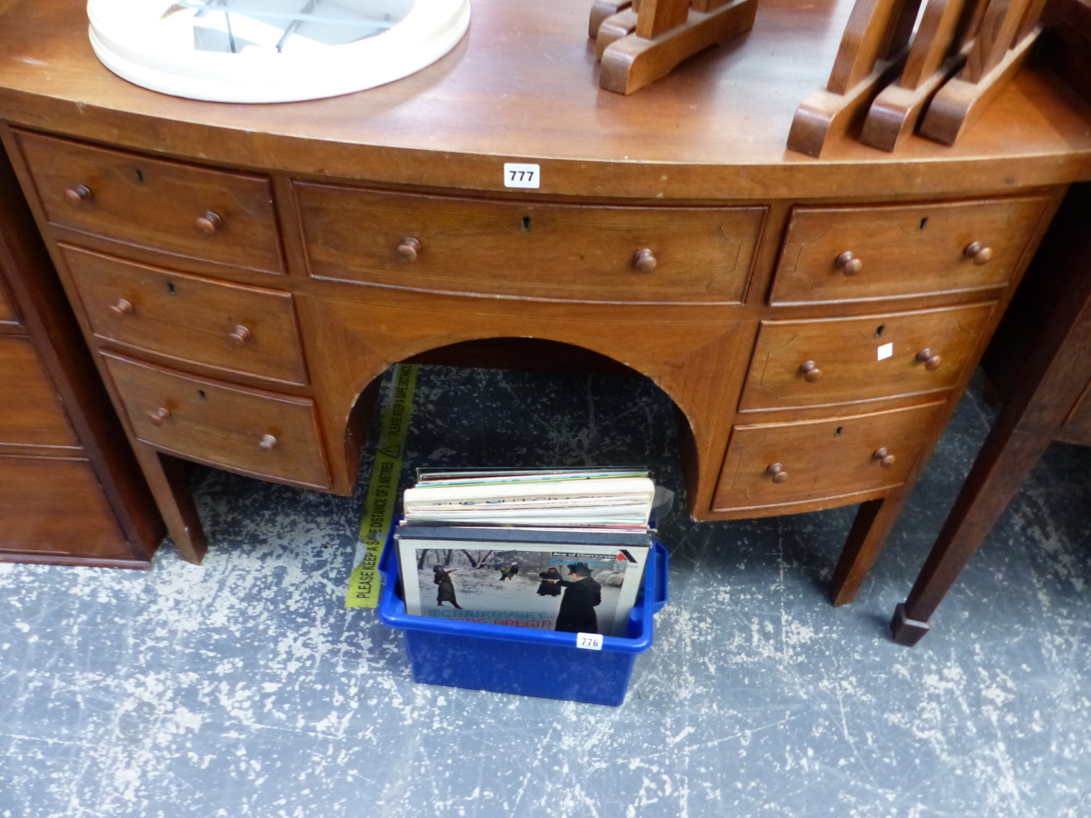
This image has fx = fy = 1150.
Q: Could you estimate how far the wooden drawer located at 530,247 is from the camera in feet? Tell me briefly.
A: Close to 4.0 feet.
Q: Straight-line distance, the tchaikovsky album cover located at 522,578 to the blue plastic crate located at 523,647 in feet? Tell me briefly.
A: My estimate is 0.3 feet.
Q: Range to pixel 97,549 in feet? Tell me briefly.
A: It's roughly 5.5 feet from the lens.
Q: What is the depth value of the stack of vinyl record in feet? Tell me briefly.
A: 4.8 feet, roughly.
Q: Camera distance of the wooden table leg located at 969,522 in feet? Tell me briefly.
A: Estimated at 4.9 feet.
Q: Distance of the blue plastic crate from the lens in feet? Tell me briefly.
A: 4.9 feet, roughly.
